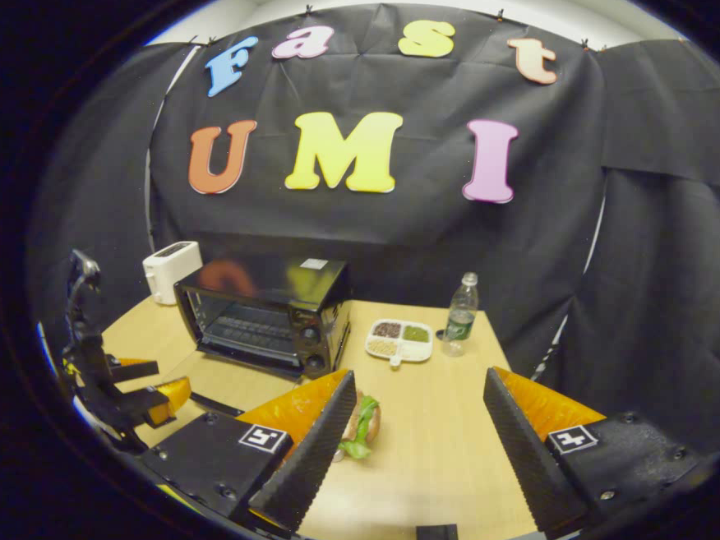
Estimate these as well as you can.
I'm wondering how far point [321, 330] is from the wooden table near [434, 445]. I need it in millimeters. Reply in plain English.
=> The straight-line distance between the wooden table near [434, 445] and point [321, 330] is 285 mm.
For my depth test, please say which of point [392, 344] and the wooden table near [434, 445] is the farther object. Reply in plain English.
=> From the camera's viewpoint, the farther of point [392, 344] and the wooden table near [434, 445] is point [392, 344].
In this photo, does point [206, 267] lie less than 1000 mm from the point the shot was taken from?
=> yep
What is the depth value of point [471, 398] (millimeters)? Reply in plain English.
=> From the viewpoint of this photo, point [471, 398] is 419 mm away.
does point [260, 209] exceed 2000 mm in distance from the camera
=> nope
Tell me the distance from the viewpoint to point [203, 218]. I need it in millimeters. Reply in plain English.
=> The camera sees point [203, 218] at a depth of 889 mm.
